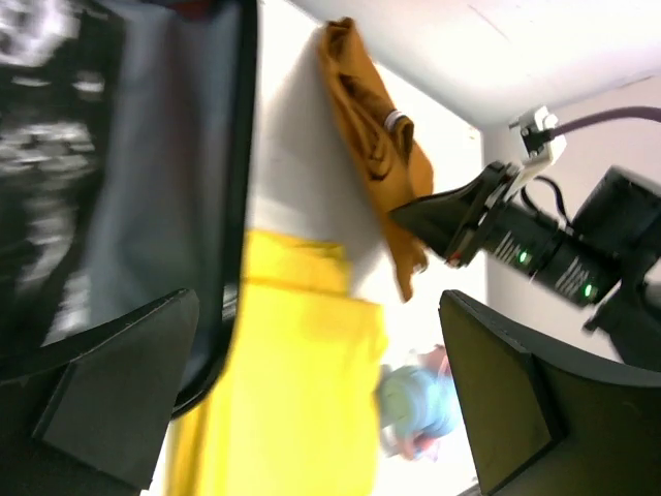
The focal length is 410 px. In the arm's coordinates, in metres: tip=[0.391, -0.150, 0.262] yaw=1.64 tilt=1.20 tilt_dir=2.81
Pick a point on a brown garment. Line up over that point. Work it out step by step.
Brown garment: pixel (396, 171)
Where the gripper would land: (115, 306)
Error right in the image ≈ 0.242 m
Error up in the image ≈ 0.147 m
Image right, in the arm's axes = (cos(yaw), sin(yaw)) = (cos(1.64), sin(1.64)) = (-0.069, 0.998)
Image up, in the arm's axes = (-sin(yaw), cos(yaw)) = (-0.998, -0.069)
Move = error right × image right + error up × image up = 0.242 × (-0.069, 0.998) + 0.147 × (-0.998, -0.069) = (-0.163, 0.231) m
New position = tip + move = (0.391, -0.150) + (-0.163, 0.231) = (0.228, 0.081) m
Length of the move = √((-0.163)² + 0.231²) = 0.283 m
Already lined up (within 0.02 m)? 0.283 ≥ 0.02, so no
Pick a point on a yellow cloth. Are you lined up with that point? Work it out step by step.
Yellow cloth: pixel (287, 423)
Where the gripper would land: (115, 306)
Error right in the image ≈ 0.171 m
Error up in the image ≈ -0.118 m
Image right, in the arm's axes = (cos(yaw), sin(yaw)) = (cos(1.64), sin(1.64)) = (-0.069, 0.998)
Image up, in the arm's axes = (-sin(yaw), cos(yaw)) = (-0.998, -0.069)
Move = error right × image right + error up × image up = 0.171 × (-0.069, 0.998) + (-0.118) × (-0.998, -0.069) = (0.106, 0.179) m
New position = tip + move = (0.391, -0.150) + (0.106, 0.179) = (0.497, 0.029) m
Length of the move = √(0.106² + 0.179²) = 0.208 m
Lined up (within 0.02 m)? 0.208 ≥ 0.02, so no
